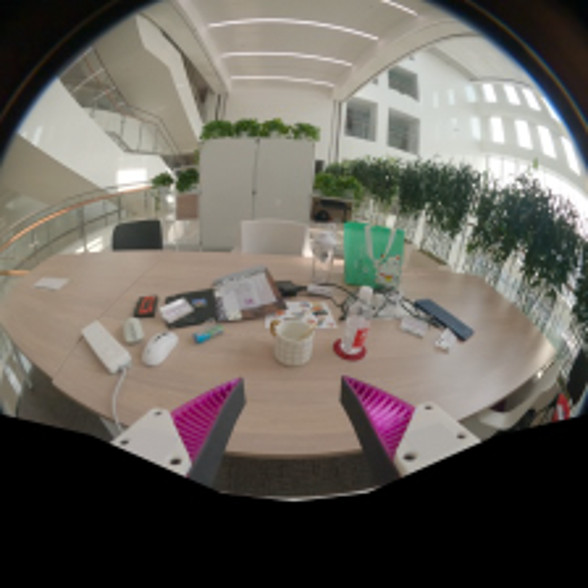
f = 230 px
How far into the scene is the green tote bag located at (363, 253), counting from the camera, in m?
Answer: 0.873
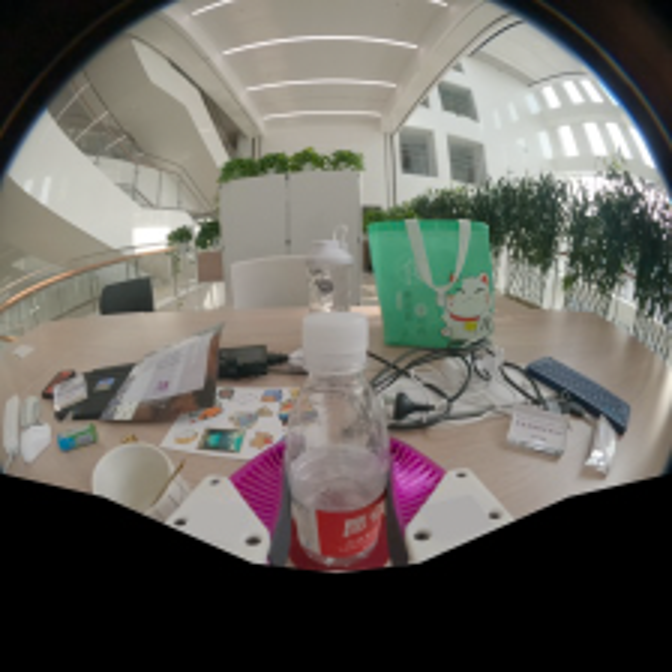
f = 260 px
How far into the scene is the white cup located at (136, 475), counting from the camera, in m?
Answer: 0.146
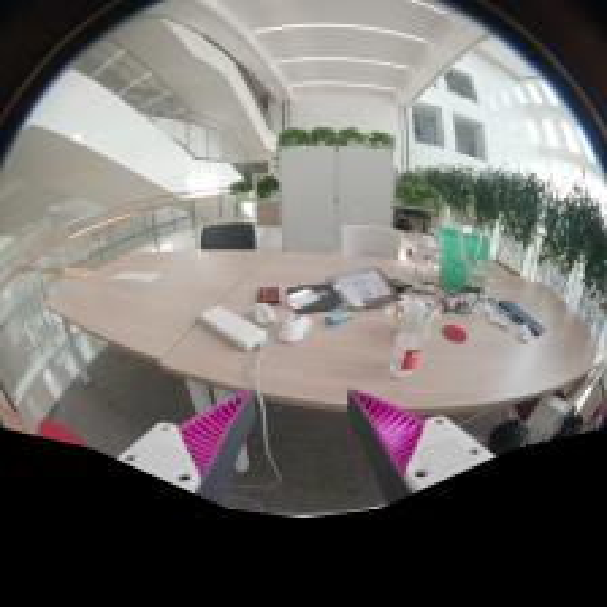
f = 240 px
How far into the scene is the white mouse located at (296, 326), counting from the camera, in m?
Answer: 0.621
